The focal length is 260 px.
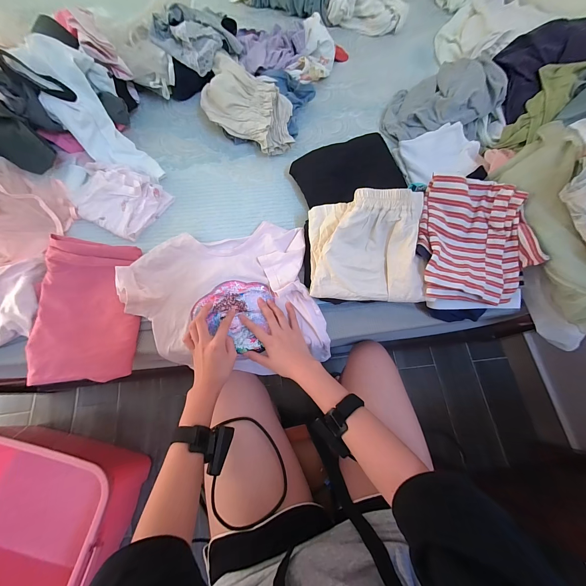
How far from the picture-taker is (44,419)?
93.4 centimetres

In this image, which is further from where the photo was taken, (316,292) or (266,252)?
(266,252)

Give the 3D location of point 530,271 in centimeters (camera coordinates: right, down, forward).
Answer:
(43.2, -3.9, 47.8)

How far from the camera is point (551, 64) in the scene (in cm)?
60.7

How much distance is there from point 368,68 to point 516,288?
72.9 centimetres

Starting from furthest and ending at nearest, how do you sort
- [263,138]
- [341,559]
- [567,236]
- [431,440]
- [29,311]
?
[431,440] > [263,138] > [29,311] > [567,236] > [341,559]

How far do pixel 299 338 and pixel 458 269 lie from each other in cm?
30.1

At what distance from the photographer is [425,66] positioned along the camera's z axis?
738mm

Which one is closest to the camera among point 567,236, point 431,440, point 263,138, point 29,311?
point 567,236

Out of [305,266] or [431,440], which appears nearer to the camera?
[305,266]

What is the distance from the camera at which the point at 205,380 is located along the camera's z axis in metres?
0.45

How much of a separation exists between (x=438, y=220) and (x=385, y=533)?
0.50m

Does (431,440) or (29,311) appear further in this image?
(431,440)

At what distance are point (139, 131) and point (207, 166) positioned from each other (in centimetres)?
21.2

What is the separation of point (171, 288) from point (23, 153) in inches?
17.32

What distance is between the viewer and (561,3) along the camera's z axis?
748mm

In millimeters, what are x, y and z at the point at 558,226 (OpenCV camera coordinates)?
(428, -108, 425)

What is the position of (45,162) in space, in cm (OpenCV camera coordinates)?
(-52.7, -27.8, 56.0)

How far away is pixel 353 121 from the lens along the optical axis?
0.69 m

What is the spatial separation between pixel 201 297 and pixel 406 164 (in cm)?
54.9

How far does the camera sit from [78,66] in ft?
1.74

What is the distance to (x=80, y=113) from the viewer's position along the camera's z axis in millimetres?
543

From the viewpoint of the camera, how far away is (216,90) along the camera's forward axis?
0.61m
